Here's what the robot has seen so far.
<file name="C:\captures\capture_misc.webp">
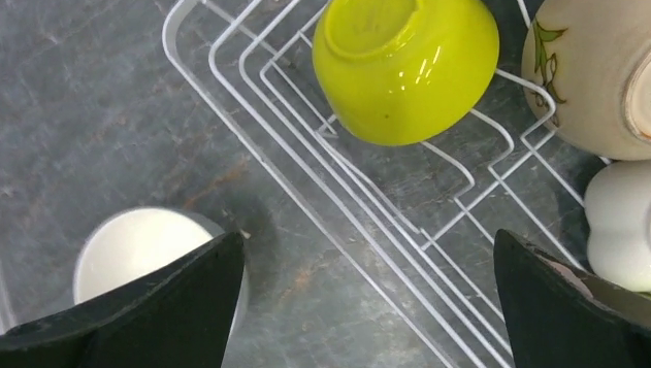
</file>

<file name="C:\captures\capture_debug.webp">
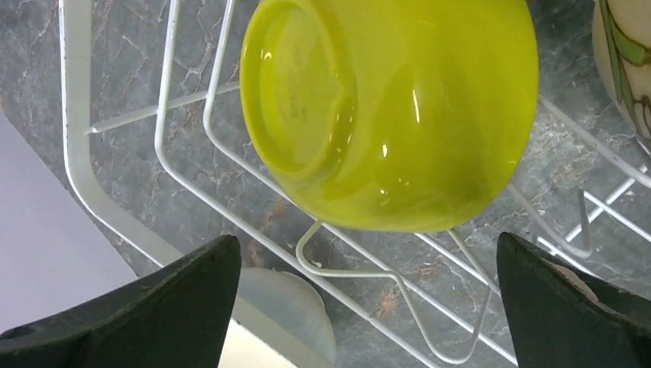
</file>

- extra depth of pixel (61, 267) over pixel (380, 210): 36.5 cm.
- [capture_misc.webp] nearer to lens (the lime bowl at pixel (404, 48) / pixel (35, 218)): The lime bowl at pixel (404, 48).
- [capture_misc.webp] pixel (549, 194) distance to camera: 30.2 cm.
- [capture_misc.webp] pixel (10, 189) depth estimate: 41.7 cm.
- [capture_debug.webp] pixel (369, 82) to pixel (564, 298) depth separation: 2.5 cm.
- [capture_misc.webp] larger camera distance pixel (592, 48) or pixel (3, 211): Pixel (3, 211).
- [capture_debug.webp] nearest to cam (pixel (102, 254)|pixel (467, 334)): Pixel (467, 334).
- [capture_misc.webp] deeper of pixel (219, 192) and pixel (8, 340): Pixel (219, 192).
